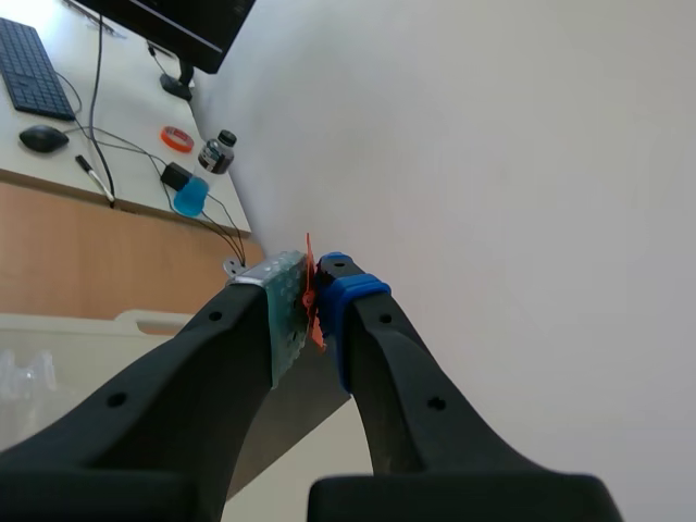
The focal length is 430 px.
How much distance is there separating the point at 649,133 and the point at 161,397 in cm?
65.8

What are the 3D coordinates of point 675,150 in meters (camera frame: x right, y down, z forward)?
(0.399, -0.135, 0.523)

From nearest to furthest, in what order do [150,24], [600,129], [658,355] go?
1. [658,355]
2. [600,129]
3. [150,24]

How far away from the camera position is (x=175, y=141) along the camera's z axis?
1.169 meters

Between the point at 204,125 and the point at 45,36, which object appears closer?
the point at 45,36

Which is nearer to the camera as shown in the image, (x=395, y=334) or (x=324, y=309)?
(x=395, y=334)

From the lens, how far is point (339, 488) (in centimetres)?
4.1

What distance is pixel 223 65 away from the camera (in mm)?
1436

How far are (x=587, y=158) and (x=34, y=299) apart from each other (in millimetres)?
837

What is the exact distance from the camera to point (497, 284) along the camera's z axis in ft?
2.160

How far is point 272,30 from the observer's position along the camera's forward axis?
1.239m

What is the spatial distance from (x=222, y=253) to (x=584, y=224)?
0.746 m

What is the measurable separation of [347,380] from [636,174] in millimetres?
593

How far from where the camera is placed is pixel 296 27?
1157 millimetres

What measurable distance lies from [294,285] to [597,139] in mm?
612

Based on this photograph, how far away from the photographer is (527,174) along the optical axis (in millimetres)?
648

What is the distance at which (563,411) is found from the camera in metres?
0.565

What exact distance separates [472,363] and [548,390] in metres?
0.119

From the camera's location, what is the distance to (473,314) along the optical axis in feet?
2.223

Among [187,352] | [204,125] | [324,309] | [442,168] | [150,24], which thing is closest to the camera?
[187,352]

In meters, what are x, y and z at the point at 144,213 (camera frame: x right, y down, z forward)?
(-0.464, -0.099, 0.932)

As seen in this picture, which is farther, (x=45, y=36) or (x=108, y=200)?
(x=45, y=36)

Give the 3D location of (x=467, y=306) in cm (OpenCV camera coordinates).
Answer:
(18.1, 7.7, 68.8)
